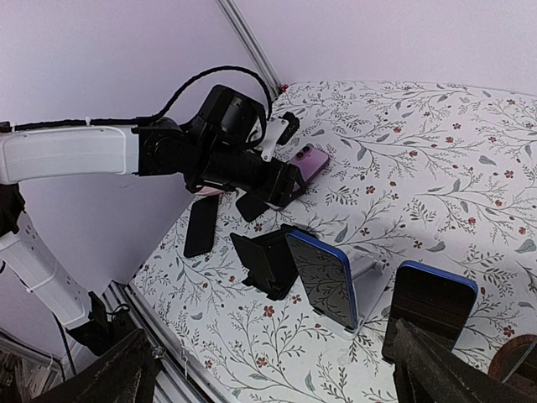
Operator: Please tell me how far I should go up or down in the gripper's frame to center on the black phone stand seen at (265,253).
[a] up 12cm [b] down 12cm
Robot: [b] down 12cm
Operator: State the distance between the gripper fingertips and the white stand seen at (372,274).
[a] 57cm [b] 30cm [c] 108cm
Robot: [b] 30cm
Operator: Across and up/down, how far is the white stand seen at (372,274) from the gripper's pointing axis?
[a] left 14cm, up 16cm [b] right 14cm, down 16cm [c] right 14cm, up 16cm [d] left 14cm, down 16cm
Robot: [b] right 14cm, down 16cm
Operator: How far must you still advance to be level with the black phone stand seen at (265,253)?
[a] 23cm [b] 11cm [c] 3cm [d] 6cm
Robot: [a] 23cm
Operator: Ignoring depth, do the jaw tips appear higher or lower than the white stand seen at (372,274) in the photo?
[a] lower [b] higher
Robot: [a] lower
